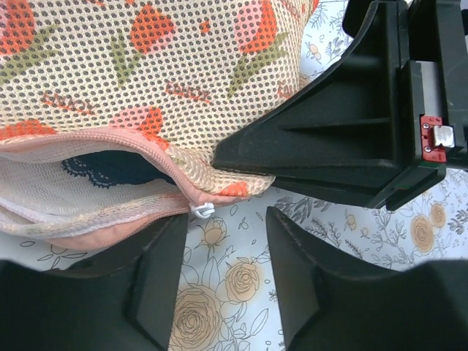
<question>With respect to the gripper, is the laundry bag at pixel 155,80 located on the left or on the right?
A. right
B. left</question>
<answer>B.</answer>
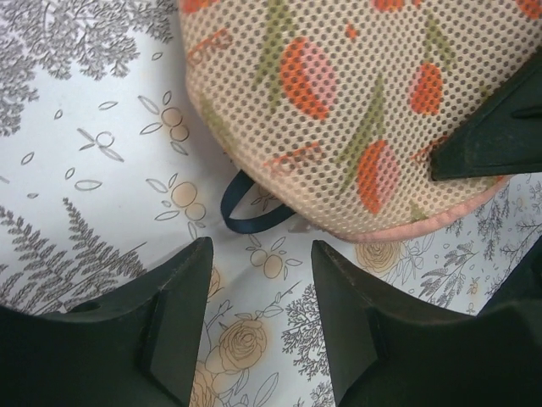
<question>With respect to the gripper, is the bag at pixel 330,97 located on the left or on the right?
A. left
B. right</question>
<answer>B.</answer>
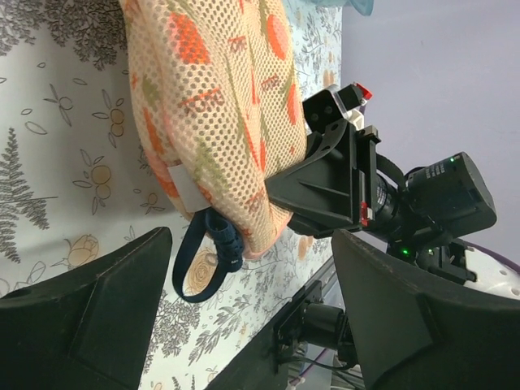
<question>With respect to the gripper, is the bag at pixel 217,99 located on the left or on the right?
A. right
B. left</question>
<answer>B.</answer>
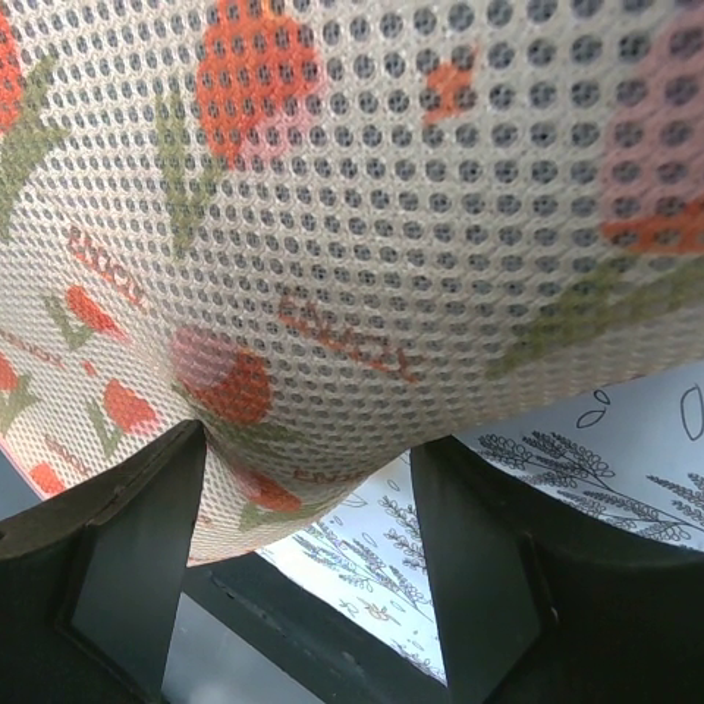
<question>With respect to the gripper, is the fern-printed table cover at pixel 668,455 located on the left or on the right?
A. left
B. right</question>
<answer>B.</answer>
